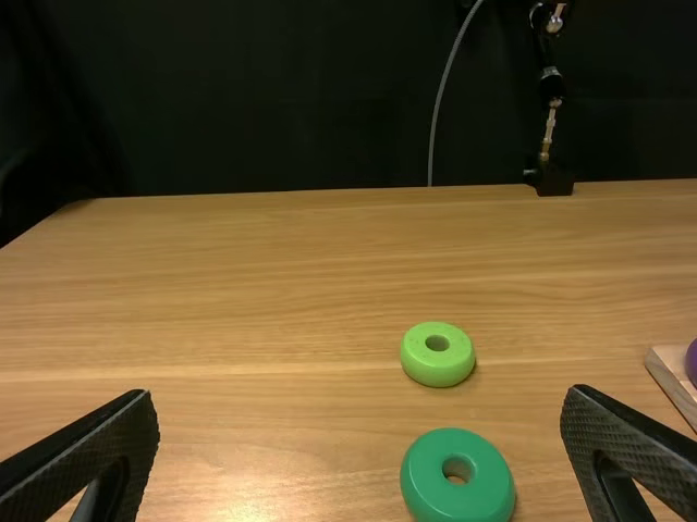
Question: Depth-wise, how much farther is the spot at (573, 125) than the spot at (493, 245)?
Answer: 22.3 cm.

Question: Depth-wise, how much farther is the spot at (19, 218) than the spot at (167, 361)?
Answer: 22.2 cm.

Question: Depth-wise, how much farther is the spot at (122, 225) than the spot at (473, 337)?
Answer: 20.1 cm.

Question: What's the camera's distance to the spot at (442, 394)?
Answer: 28.4 cm.

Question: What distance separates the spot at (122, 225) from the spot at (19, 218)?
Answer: 14.1 cm.

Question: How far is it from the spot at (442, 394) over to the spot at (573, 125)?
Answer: 58.2 cm.

